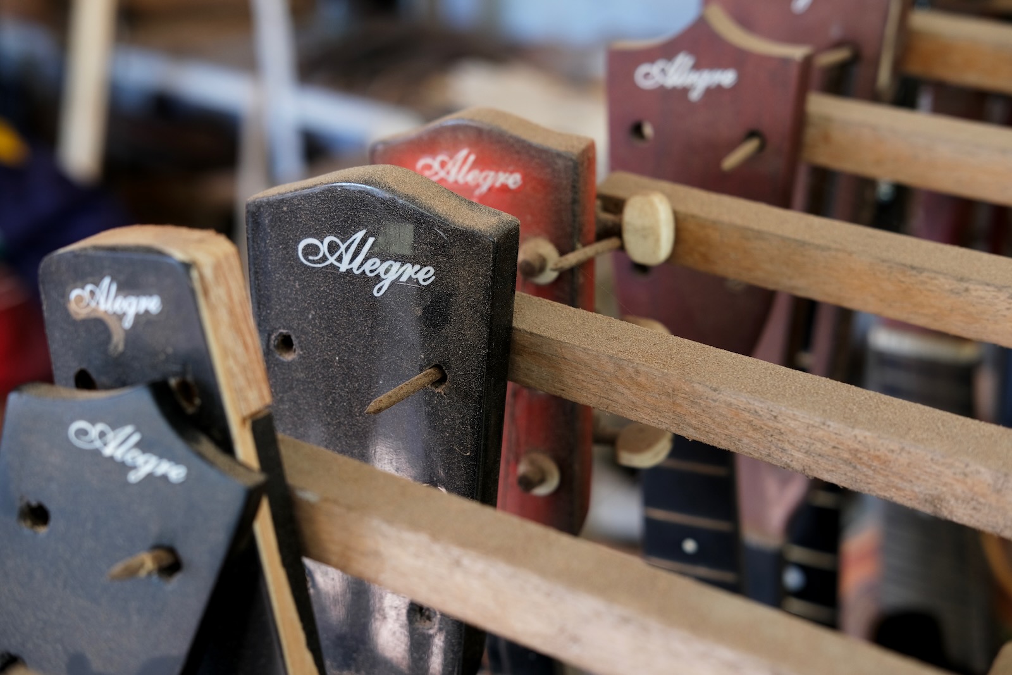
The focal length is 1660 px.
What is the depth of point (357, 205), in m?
0.548
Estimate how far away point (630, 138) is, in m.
0.741
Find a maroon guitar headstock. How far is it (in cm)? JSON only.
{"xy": [556, 217], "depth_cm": 62.8}
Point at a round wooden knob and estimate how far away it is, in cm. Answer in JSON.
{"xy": [647, 229], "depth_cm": 63.8}
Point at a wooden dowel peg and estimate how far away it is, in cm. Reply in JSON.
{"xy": [634, 239], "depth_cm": 64.2}
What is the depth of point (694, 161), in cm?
73.4
